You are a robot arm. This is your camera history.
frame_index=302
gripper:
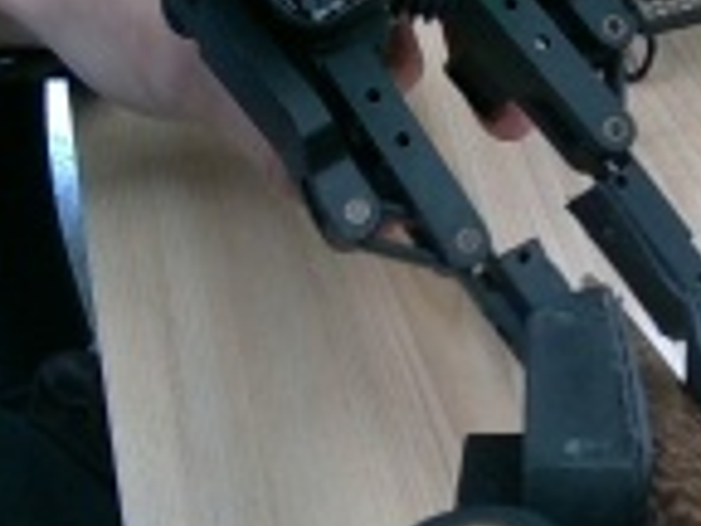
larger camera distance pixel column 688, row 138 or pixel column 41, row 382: pixel column 41, row 382
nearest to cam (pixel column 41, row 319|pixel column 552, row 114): pixel column 552, row 114
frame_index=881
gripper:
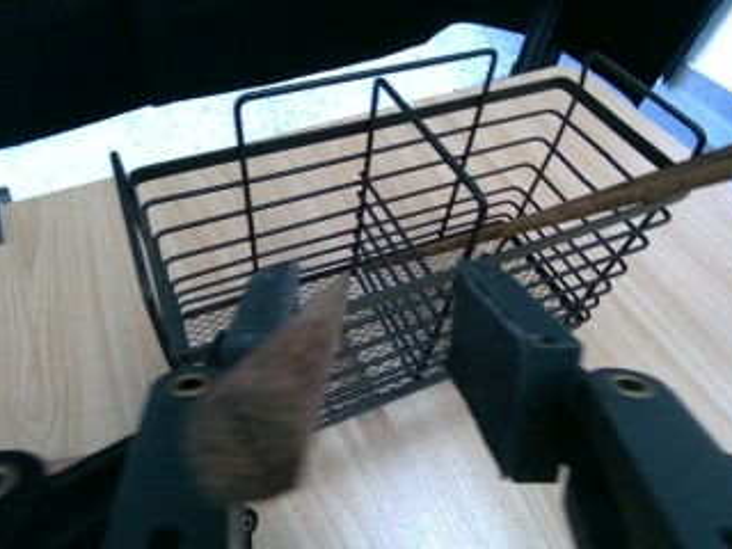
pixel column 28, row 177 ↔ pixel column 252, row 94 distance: 1332 mm
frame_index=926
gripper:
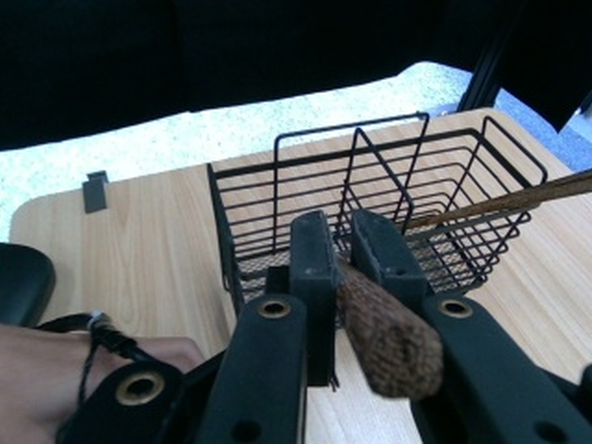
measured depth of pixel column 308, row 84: 1300 mm
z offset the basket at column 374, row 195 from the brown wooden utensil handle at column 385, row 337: 351 mm
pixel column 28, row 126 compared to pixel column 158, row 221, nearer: pixel column 158, row 221
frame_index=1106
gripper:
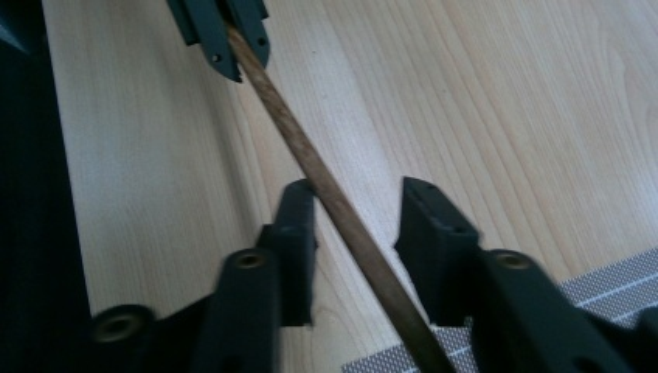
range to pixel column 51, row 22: 184 mm
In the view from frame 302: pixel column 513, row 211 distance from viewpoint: 324 mm
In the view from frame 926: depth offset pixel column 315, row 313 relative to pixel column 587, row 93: -1067 mm
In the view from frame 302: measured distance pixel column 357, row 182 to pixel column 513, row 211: 112 mm
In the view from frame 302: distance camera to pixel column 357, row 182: 224 mm
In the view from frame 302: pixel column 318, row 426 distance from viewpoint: 295 mm
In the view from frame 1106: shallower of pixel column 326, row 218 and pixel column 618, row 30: pixel column 326, row 218
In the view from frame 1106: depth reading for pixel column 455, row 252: 76 mm
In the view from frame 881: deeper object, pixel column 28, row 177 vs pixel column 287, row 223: pixel column 28, row 177
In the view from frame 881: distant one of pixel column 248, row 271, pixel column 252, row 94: pixel column 248, row 271
